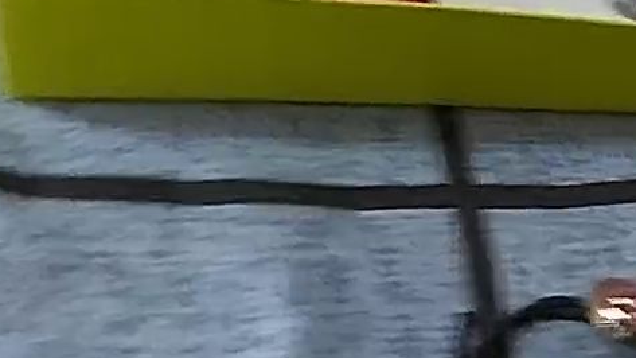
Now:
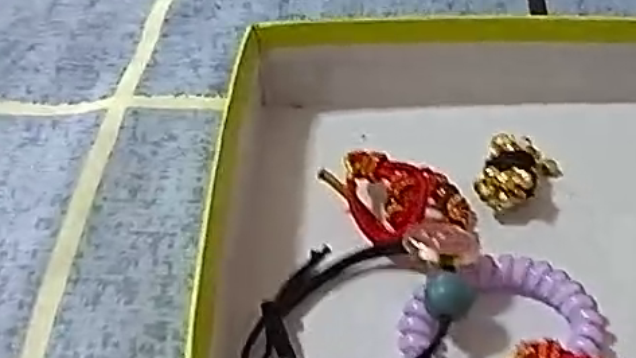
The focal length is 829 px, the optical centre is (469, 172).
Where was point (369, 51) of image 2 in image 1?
out of view
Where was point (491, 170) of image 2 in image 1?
out of view
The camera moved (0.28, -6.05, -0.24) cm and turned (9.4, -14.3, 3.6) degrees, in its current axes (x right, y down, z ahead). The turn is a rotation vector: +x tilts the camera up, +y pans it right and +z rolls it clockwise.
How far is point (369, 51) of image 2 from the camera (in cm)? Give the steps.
Same point in image 1: out of view, so can't triangulate
Depth: about 27.3 cm
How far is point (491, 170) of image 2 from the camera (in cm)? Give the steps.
Same point in image 1: out of view, so can't triangulate
Depth: about 24.4 cm
